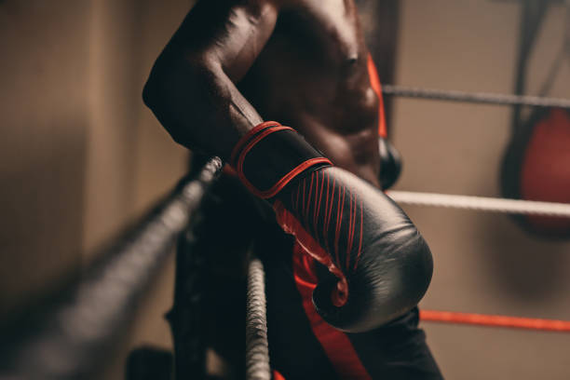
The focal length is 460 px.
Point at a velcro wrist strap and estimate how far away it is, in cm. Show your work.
Location: (273, 158)
Opposite edges: (233, 166), (317, 150)
Apparent size = √((317 − 233)² + (166 − 150)²) = 86 px
Physical size ≈ 10.1 cm
Depth = focal length × physical size / apparent size = 460 × 10.1 / 86 = 54.0 cm
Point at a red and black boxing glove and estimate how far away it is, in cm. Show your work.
Location: (337, 228)
Opposite edges: (251, 129), (408, 310)
Apparent size = √((408 − 251)² + (310 − 129)²) = 240 px
Physical size ≈ 26.9 cm
Depth = focal length × physical size / apparent size = 460 × 26.9 / 240 = 51.6 cm
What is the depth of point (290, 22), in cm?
72.5
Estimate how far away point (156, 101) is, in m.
0.591
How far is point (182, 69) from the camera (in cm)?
57.6
